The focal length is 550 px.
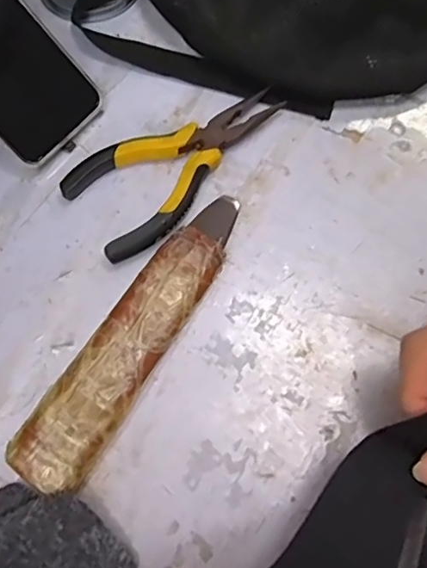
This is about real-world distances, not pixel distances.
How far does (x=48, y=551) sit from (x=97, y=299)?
12.8 cm

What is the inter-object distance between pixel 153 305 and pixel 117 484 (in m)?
0.09

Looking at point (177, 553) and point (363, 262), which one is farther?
point (363, 262)

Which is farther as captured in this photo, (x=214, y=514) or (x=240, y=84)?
(x=240, y=84)

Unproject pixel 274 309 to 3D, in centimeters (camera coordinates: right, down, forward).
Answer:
(3.5, 1.4, 33.0)

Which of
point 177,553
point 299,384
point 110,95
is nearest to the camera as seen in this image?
point 177,553

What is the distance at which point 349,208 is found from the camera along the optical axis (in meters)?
0.36

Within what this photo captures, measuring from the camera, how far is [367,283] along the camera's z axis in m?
0.34

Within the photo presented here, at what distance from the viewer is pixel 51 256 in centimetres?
33.1

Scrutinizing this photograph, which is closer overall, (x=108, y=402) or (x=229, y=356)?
(x=108, y=402)

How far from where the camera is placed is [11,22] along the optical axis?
1.062ft

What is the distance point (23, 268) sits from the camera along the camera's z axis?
328mm

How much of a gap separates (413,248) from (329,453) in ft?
0.44

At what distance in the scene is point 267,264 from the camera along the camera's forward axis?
337mm

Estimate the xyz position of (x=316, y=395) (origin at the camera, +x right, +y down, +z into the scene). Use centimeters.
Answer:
(5.4, 5.9, 31.5)

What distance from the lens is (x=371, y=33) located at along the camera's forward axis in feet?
1.21

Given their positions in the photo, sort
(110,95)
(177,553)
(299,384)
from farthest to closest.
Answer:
(110,95) → (299,384) → (177,553)

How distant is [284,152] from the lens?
0.36 m

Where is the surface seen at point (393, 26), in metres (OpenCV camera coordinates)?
(0.124, -0.178, 0.370)

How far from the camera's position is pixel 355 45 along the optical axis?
36.7 cm

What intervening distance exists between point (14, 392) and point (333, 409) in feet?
0.57

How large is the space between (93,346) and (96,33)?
243 millimetres

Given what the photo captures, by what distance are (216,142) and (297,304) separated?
11.4 centimetres
